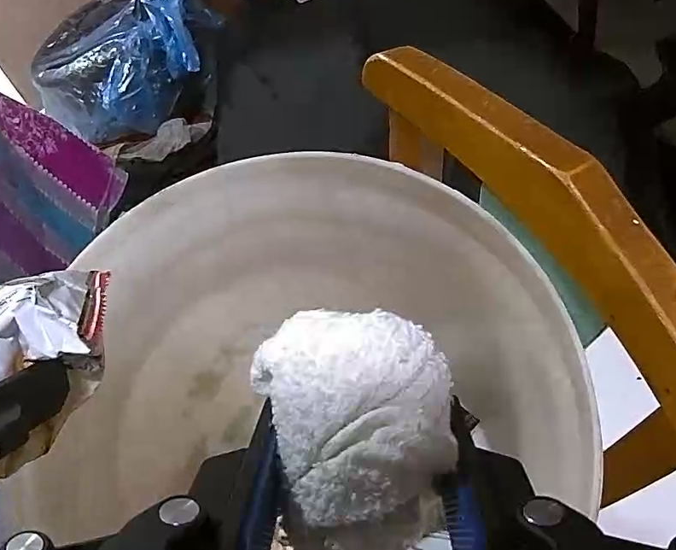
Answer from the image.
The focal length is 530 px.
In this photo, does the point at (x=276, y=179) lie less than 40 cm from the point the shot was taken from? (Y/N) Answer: Y
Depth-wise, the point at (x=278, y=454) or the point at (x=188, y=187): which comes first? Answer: The point at (x=278, y=454)
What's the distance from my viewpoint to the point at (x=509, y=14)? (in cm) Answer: 91.2 cm
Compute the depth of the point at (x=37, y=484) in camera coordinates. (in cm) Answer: 20.9 cm
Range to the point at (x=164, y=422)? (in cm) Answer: 30.0 cm
